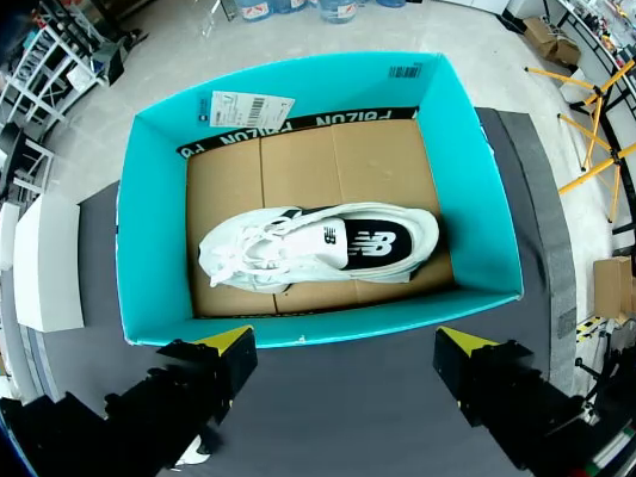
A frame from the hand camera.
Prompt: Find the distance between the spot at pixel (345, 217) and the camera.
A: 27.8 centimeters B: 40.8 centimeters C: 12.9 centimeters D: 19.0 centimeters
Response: A

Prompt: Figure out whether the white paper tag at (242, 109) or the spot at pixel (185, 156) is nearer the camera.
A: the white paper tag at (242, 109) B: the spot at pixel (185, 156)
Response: A

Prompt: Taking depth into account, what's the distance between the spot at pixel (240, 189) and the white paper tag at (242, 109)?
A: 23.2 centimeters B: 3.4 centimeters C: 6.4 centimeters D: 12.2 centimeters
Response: D

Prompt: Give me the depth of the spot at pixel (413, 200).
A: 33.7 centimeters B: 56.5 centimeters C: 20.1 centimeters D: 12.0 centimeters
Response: A

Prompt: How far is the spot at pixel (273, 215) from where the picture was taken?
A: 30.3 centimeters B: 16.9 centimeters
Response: A

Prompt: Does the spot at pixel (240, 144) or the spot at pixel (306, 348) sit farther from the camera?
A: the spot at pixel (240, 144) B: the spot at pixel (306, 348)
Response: A

